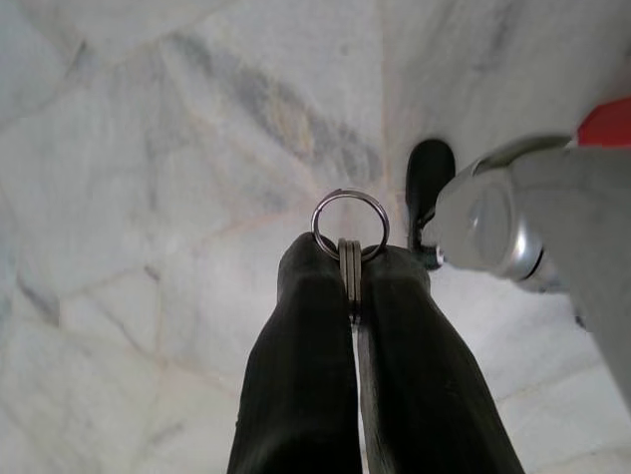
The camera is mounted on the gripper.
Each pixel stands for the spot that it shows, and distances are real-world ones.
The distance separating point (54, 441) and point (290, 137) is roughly 83.0 centimeters.
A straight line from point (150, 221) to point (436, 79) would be 51.6 centimeters long.
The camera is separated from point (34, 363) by 84.0 centimeters.
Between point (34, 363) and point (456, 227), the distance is 90.5 centimeters.
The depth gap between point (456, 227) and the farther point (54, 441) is 54.2 centimeters.
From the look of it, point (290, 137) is 62.8 centimeters from the camera.
